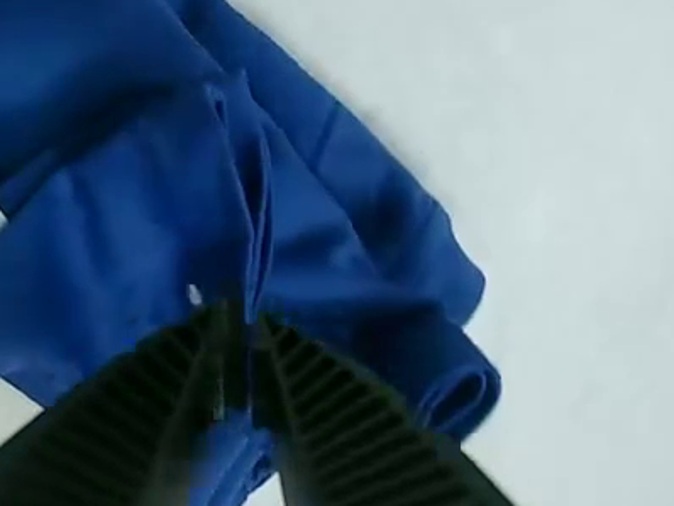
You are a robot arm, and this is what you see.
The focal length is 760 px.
- the point at <602, 288> vs the point at <68, 105>, which is further away
- the point at <602, 288>
- the point at <405, 251> vs the point at <639, 451>, which is further away
- the point at <639, 451>
- What's the camera depth reading for the point at <664, 246>, in centimeters? No need to be exact. Write numbers in words.
- twenty-three centimetres
- Straight-line distance, the point at <602, 288> to the point at <639, 451>, in centimeters? No need to be exact. Write numbers in words.
- six centimetres
- At what distance from the camera does the point at <226, 280> appear, in centimeters? No need to be exact. Write numbers in words.
- twenty centimetres
